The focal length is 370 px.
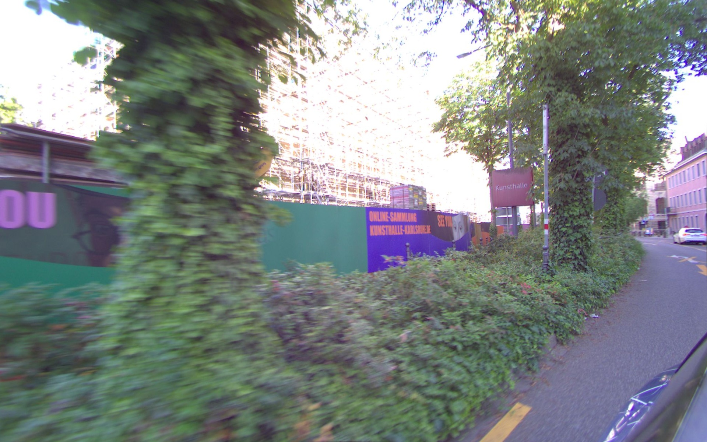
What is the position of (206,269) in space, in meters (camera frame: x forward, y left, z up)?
(5.23, 2.03, -0.72)

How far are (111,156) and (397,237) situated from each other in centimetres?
777

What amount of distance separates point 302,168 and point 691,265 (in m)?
18.0

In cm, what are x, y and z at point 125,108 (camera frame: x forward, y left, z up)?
(193, 118, 55)

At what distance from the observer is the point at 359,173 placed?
28492 mm

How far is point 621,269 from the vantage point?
913 cm

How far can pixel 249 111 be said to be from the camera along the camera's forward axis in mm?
2404

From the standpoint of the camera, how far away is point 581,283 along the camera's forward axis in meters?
6.42

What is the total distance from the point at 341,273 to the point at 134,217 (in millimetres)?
5831

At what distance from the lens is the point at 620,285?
8.10m

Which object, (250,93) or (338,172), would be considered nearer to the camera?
(250,93)

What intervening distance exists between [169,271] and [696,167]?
244 ft

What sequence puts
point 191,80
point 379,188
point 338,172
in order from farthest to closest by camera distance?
point 379,188 > point 338,172 > point 191,80

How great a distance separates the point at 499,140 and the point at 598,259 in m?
12.8

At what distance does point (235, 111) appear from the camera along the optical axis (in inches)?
89.1

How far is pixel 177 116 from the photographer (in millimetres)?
1978

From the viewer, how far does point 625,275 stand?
9.01m

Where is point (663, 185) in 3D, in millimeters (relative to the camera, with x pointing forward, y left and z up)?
(78561, -67646, 6593)

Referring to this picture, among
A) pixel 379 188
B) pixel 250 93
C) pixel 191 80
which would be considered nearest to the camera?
pixel 191 80

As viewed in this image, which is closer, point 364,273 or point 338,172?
point 364,273

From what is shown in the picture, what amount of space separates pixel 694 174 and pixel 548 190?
68391 millimetres

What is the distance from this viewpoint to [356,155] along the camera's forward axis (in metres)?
28.4

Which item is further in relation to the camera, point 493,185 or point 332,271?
point 493,185
